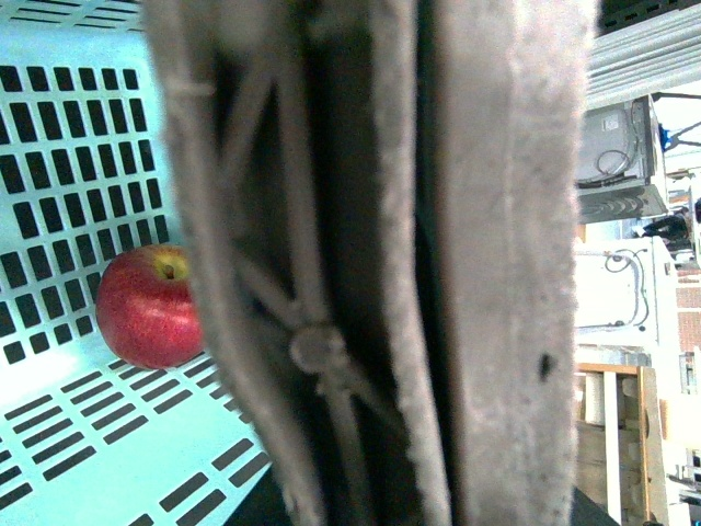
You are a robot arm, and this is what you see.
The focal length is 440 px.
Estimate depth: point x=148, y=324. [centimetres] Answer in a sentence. The distance from the camera to point x=148, y=324 is 23.1 cm.
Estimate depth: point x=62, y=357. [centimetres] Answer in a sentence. The distance from the camera to point x=62, y=357 is 27.0 cm.
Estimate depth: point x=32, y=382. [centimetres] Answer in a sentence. The distance from the camera to point x=32, y=382 is 25.7 cm.
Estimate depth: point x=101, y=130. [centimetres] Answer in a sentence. The distance from the camera to point x=101, y=130 is 26.7 cm.
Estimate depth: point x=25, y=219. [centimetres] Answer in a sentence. The distance from the camera to point x=25, y=219 is 24.1 cm.
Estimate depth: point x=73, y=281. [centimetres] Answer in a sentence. The distance from the camera to point x=73, y=281 is 26.8 cm.
